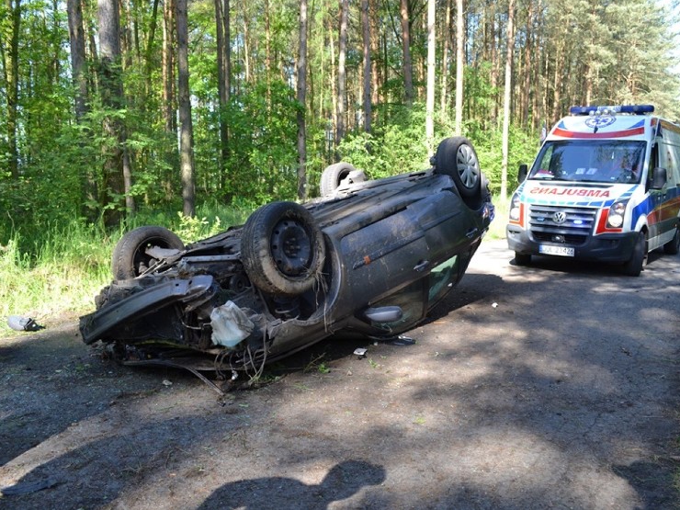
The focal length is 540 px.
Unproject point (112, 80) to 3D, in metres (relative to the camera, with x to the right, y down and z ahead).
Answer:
(-4.07, -3.13, 9.68)

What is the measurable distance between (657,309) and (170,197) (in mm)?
18720

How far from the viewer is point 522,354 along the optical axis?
5187 millimetres

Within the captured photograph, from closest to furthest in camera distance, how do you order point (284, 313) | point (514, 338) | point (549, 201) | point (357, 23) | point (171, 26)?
point (284, 313) → point (514, 338) → point (549, 201) → point (171, 26) → point (357, 23)

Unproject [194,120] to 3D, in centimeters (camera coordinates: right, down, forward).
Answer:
(-699, -645, 2592)

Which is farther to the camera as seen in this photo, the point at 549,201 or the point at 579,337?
the point at 549,201

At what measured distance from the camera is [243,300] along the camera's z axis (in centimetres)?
448

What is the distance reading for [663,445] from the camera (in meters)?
3.42

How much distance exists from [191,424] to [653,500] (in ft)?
9.41

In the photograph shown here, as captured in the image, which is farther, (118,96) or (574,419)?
(118,96)

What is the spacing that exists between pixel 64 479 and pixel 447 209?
4327mm

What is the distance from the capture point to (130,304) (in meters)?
4.30

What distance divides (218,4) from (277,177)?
8.58 meters

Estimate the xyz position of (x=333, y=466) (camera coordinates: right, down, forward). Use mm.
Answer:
(-40, 1252, 3192)

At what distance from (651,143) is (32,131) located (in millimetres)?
14170

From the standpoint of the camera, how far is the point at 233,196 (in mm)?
20643

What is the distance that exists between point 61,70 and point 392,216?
910 inches

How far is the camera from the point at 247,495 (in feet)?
9.46

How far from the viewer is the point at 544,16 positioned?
37483 millimetres

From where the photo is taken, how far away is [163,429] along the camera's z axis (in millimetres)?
3704

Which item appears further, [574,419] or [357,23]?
[357,23]

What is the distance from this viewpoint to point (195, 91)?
2545 centimetres

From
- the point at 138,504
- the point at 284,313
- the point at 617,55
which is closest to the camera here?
the point at 138,504
